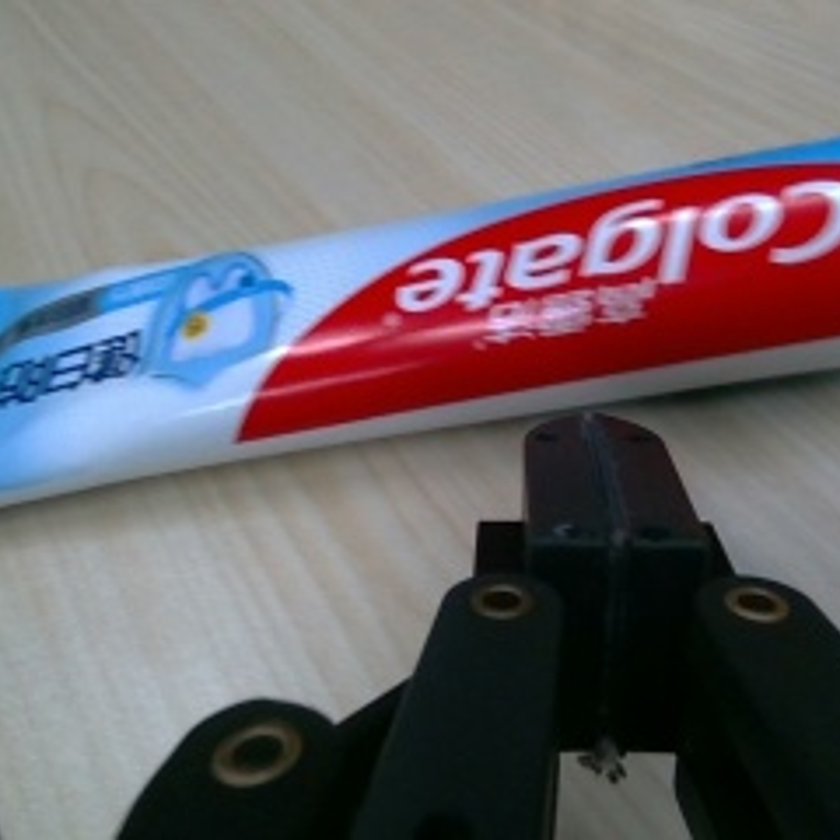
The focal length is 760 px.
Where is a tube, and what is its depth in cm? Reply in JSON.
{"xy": [470, 323], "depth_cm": 12.4}
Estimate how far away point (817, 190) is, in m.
0.12
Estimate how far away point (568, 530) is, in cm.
7.9
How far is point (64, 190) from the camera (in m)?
0.20
